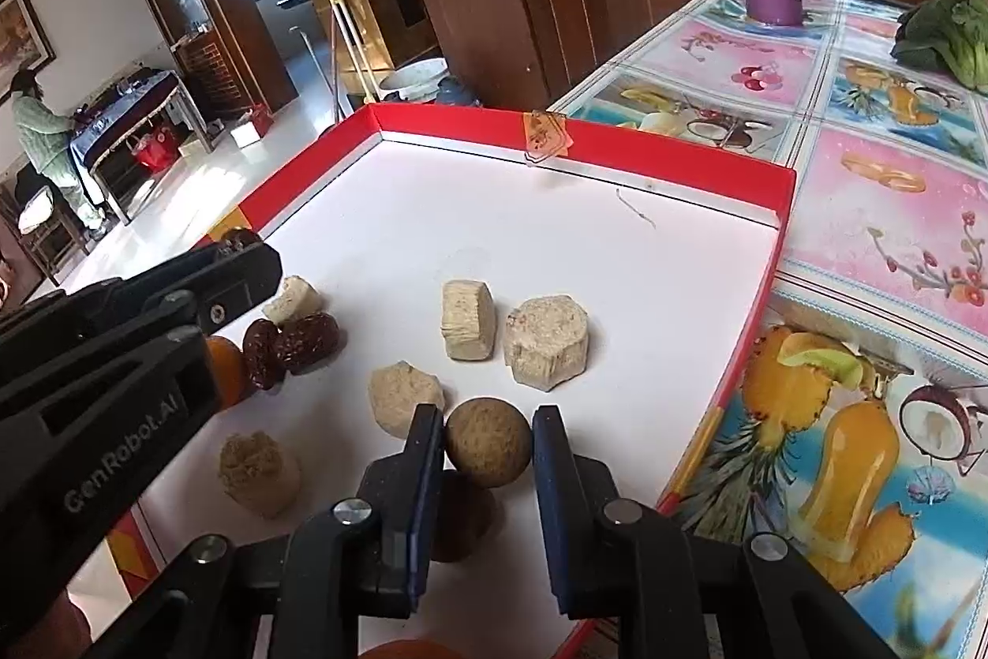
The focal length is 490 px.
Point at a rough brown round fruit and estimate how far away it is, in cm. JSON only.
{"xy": [490, 437], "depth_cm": 11.1}
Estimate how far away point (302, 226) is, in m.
0.266
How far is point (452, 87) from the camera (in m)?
1.500
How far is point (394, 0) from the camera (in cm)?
174.2
